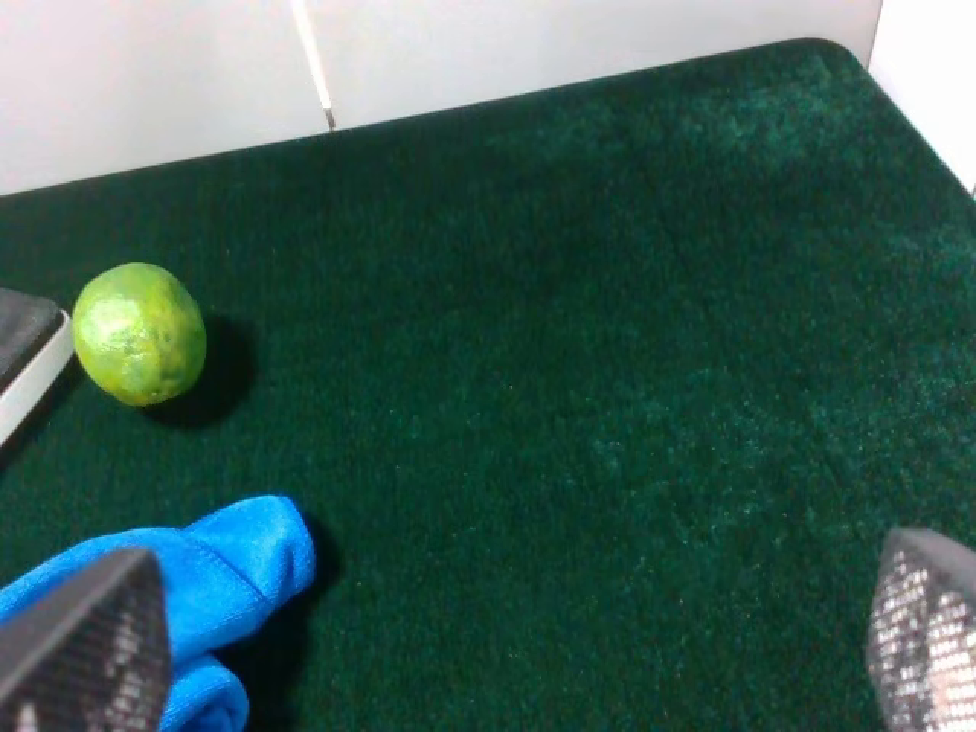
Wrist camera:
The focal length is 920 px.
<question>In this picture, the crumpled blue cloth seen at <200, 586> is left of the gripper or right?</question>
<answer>left</answer>
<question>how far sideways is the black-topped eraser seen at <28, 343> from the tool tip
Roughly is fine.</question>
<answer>left by 217 millimeters</answer>
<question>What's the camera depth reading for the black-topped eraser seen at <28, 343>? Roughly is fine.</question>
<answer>435 millimeters</answer>
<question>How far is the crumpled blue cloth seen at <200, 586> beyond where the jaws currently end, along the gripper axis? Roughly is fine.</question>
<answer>164 millimeters</answer>
